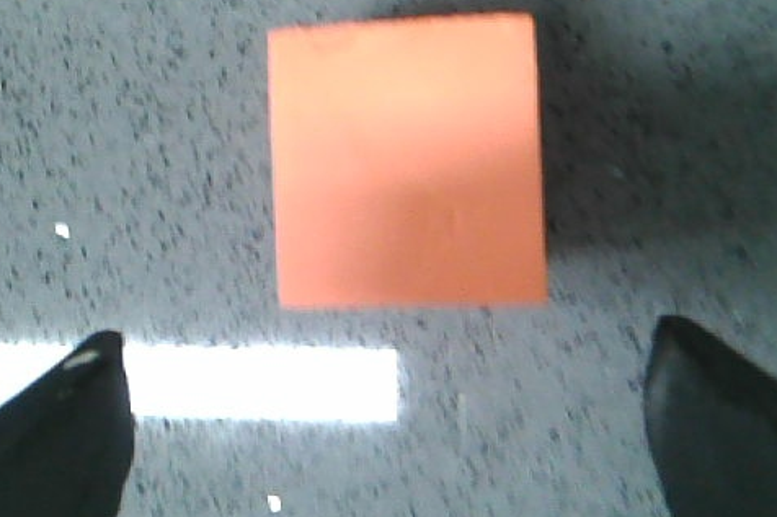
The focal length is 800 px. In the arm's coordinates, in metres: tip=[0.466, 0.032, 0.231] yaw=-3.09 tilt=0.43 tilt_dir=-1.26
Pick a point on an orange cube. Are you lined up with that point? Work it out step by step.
Orange cube: pixel (408, 191)
Going straight down, the gripper lands at: (436, 325)
Offset right in the picture ≈ -0.005 m
Offset up in the picture ≈ 0.029 m
Picture right, in the arm's axes = (cos(yaw), sin(yaw)) = (cos(-3.09), sin(-3.09)) = (-0.999, -0.052)
Picture up, in the arm's axes = (-sin(yaw), cos(yaw)) = (0.052, -0.999)
Move = offset right × picture right + offset up × picture up = -0.005 × (-0.999, -0.052) + 0.029 × (0.052, -0.999) = (0.007, -0.029) m
New position = tip + move = (0.466, 0.032) + (0.007, -0.029) = (0.473, 0.003) m
Length of the move = √(0.007² + (-0.029)²) = 0.030 m
Lined up (within 0.02 m)? 0.030 ≥ 0.02, so no
